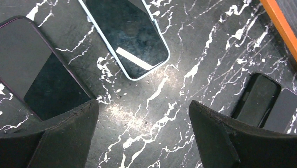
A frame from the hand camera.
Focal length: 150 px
The distance from the camera to the white-rimmed phone at x=128, y=34 is 0.209 m.
The white-rimmed phone at x=128, y=34 is positioned to the gripper's left.
